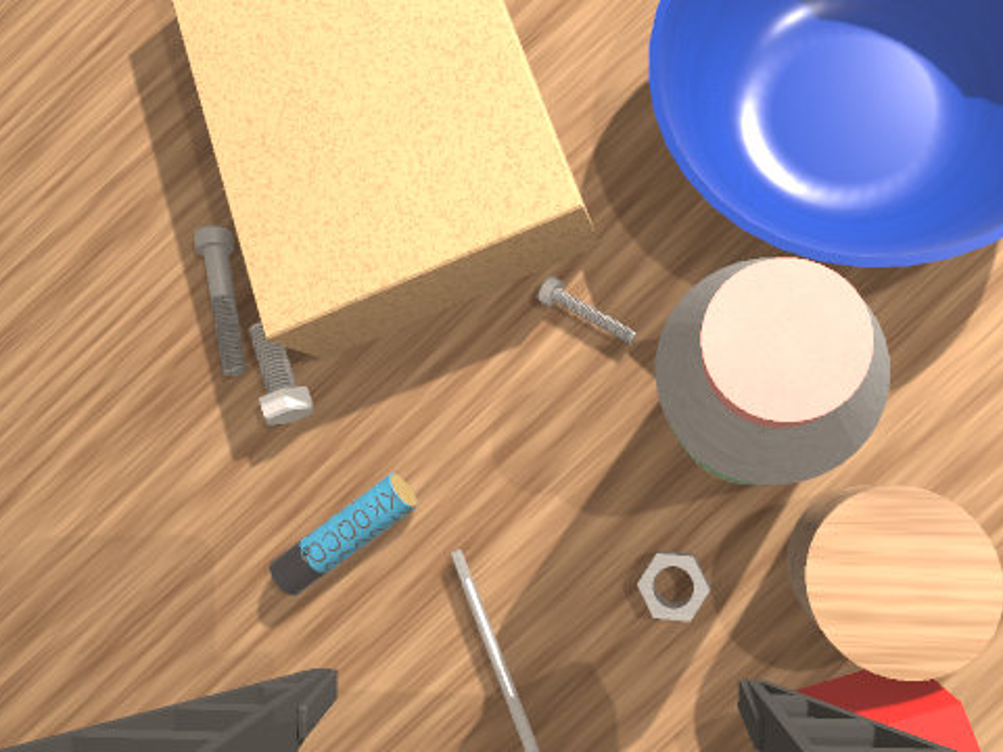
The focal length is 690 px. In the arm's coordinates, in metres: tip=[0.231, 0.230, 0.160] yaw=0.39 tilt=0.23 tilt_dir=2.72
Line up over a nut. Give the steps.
Nut: at (665, 606)
Where the gripper would land: (600, 614)
Offset right in the picture ≈ 0.022 m
Offset up in the picture ≈ 0.005 m
Picture right, in the arm's axes = (cos(yaw), sin(yaw)) = (cos(0.39), sin(0.39)) = (0.925, 0.380)
Picture up, in the arm's axes = (-sin(yaw), cos(yaw)) = (-0.380, 0.925)
Move = offset right * picture right + offset up * picture up = 0.022 * (0.925, 0.380) + 0.005 * (-0.380, 0.925) = (0.018, 0.013) m
New position = tip + move = (0.231, 0.230) + (0.018, 0.013) = (0.249, 0.243) m
Length of the move = sqrt(0.018^2 + 0.013^2) = 0.022 m
Already lined up (within 0.02 m)? 0.022 >= 0.02, so no
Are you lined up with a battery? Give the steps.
Battery: at (343, 535)
Where the gripper would land: (600, 614)
Offset right in the picture ≈ -0.084 m
Offset up in the picture ≈ 0.023 m
Picture right, in the arm's axes = (cos(yaw), sin(yaw)) = (cos(0.39), sin(0.39)) = (0.925, 0.380)
Picture up, in the arm's axes = (-sin(yaw), cos(yaw)) = (-0.380, 0.925)
Move = offset right * picture right + offset up * picture up = -0.084 * (0.925, 0.380) + 0.023 * (-0.380, 0.925) = (-0.086, -0.011) m
New position = tip + move = (0.231, 0.230) + (-0.086, -0.011) = (0.145, 0.219) m
Length of the move = sqrt((-0.086)^2 + (-0.011)^2) = 0.087 m
Lined up (within 0.02 m)? 0.087 >= 0.02, so no
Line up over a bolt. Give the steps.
Bolt: at (584, 310)
Where the gripper would land: (600, 614)
Offset right in the picture ≈ -0.008 m
Offset up in the picture ≈ 0.099 m
Picture right, in the arm's axes = (cos(yaw), sin(yaw)) = (cos(0.39), sin(0.39)) = (0.925, 0.380)
Picture up, in the arm's axes = (-sin(yaw), cos(yaw)) = (-0.380, 0.925)
Move = offset right * picture right + offset up * picture up = -0.008 * (0.925, 0.380) + 0.099 * (-0.380, 0.925) = (-0.045, 0.089) m
New position = tip + move = (0.231, 0.230) + (-0.045, 0.089) = (0.186, 0.319) m
Length of the move = sqrt((-0.045)^2 + 0.089^2) = 0.100 m
Already lined up (within 0.02 m)? 0.100 >= 0.02, so no
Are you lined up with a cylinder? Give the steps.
Cylinder: at (897, 579)
Where the gripper would land: (600, 614)
Offset right in the picture ≈ 0.081 m
Offset up in the picture ≈ 0.020 m
Picture right, in the arm's axes = (cos(yaw), sin(yaw)) = (cos(0.39), sin(0.39)) = (0.925, 0.380)
Picture up, in the arm's axes = (-sin(yaw), cos(yaw)) = (-0.380, 0.925)
Move = offset right * picture right + offset up * picture up = 0.081 * (0.925, 0.380) + 0.020 * (-0.380, 0.925) = (0.067, 0.049) m
New position = tip + move = (0.231, 0.230) + (0.067, 0.049) = (0.298, 0.279) m
Length of the move = sqrt(0.067^2 + 0.049^2) = 0.083 m
Lined up (within 0.02 m)? 0.083 >= 0.02, so no
